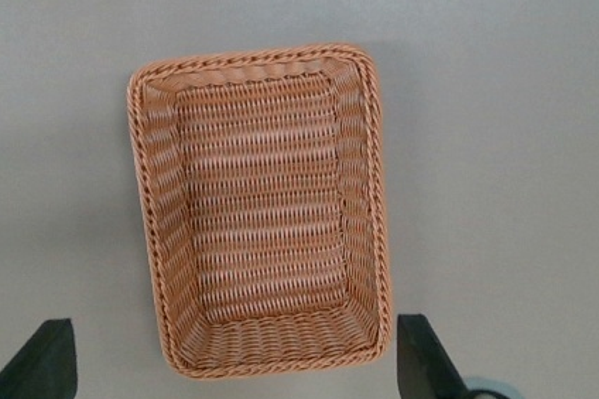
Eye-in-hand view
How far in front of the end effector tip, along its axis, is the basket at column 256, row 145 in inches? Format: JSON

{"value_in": 17.1}

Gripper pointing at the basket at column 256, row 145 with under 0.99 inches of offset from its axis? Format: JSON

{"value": true}

